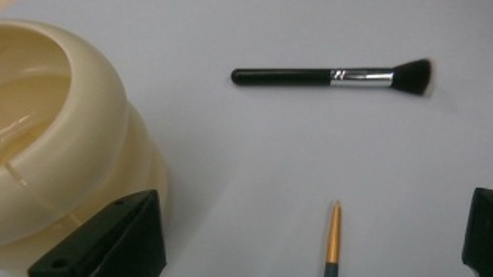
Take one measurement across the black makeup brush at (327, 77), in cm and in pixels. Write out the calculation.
Actual size ≈ 14.4 cm
Endpoints: (232, 77), (431, 77)
Apparent size = 431 - 232 = 199 px
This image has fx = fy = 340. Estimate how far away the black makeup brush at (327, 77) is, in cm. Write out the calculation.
Distance = focal length × actual size / apparent size = 340 × 14.4 / 199 = 24.6 cm
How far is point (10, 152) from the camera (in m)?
0.17
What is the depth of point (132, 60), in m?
0.26
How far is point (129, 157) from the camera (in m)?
0.16
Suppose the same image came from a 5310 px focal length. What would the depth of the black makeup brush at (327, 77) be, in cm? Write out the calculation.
Distance = focal length × actual size / apparent size = 5310 × 14.4 / 199 = 384.2 cm
